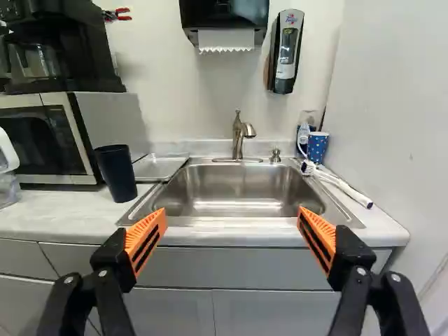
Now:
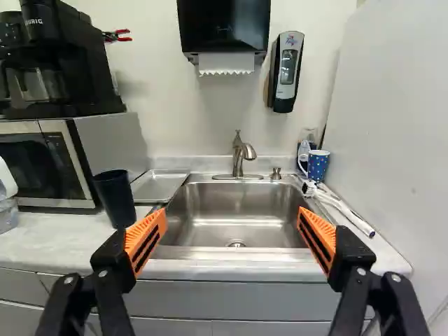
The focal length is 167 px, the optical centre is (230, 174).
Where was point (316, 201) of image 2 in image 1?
[315, 179]
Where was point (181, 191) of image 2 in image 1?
[181, 174]
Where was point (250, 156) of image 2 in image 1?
[249, 133]
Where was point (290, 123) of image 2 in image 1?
[289, 106]
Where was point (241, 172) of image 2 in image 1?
[240, 155]
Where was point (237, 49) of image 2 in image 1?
[237, 25]
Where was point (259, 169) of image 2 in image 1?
[259, 153]
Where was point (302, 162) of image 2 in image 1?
[301, 145]
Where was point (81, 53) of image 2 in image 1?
[82, 29]
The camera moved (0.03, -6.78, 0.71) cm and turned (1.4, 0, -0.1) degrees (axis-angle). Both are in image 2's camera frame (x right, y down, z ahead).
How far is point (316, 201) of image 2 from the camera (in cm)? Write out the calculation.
Same point in image 1: (315, 179)
Lens distortion: small
Corrected for the turn = (315, 179) rotated by (-1.4, 0, 0.1) degrees = (315, 183)
Disparity in y = 183 - 201 = -18 px
Pixels from centre = 183 - 174 = 9 px
Depth = (focal length * move down - pixels from centre * move ahead) / disparity = (167 * (-6.78) - 9 * 0.71) / (-18) = (-1132.26 - 6.39) / (-18) = -1138.65 / (-18) = 63.3 cm
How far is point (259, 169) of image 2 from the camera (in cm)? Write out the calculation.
Same point in image 1: (259, 153)
Lens distortion: small
Corrected for the turn = (259, 153) rotated by (-1.4, 0, 0.1) degrees = (259, 157)
Disparity in y = 157 - 169 = -12 px
Pixels from centre = 157 - 174 = -17 px
Depth = (focal length * move down - pixels from centre * move ahead) / disparity = (167 * (-6.78) - (-17) * 0.71) / (-12) = (-1132.26 - (-12.07)) / (-12) = -1120.19 / (-12) = 93.3 cm
